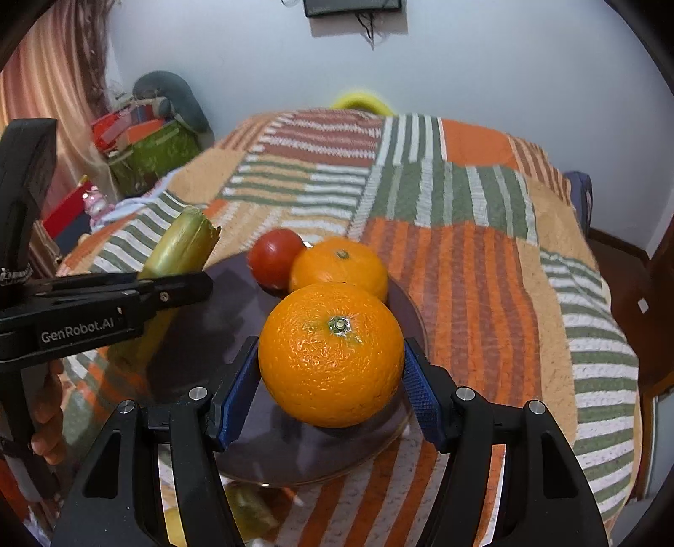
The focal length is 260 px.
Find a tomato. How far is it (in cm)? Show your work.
Position in the image: (276, 257)
Edge pixels: (261, 288), (285, 228)
Size in the image = sqrt((285 - 261)^2 + (288 - 228)^2) = 65 px
Actual size ≈ 5.1 cm
Depth = focal length * actual size / size in the image = 260 * 5.1 / 65 = 20.4 cm
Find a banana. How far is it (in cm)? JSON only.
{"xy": [181, 248], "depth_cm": 14.1}
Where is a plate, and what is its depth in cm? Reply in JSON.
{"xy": [236, 303], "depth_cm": 19.9}
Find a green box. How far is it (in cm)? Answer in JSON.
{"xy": [156, 156], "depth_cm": 105.3}
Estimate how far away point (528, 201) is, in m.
0.235
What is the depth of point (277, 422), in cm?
13.6
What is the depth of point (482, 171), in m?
0.273
